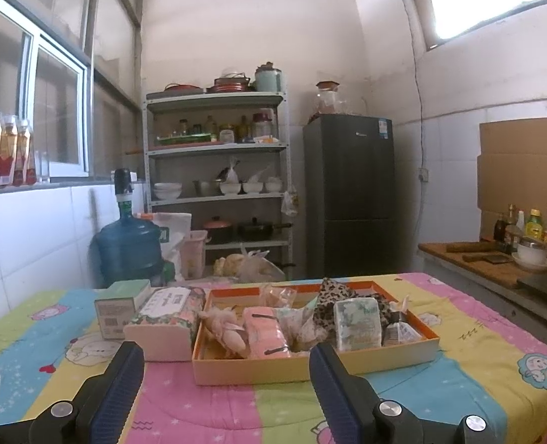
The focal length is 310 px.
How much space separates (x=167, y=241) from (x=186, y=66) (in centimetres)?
164.4

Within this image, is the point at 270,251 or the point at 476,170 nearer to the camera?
the point at 476,170

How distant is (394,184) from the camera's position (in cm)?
206.8

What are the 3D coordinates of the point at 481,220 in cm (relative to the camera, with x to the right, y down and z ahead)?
(117.7, -5.1, 145.9)

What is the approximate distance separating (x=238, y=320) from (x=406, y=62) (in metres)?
2.369

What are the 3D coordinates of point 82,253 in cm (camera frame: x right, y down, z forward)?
(-66.8, 9.5, 93.7)

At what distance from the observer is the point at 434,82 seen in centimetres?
173.2

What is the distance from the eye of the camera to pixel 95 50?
4.213ft

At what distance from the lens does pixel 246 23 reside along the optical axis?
2.322 metres

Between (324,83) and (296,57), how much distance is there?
41.2 cm

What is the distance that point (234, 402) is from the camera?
268 millimetres

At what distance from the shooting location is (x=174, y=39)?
222.9cm

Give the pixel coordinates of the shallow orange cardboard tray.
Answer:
(282, 371)

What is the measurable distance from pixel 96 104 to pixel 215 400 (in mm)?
1695

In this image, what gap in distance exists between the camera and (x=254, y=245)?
86.06 inches

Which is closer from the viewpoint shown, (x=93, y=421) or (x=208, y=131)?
(x=93, y=421)

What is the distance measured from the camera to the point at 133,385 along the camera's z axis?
0.091m
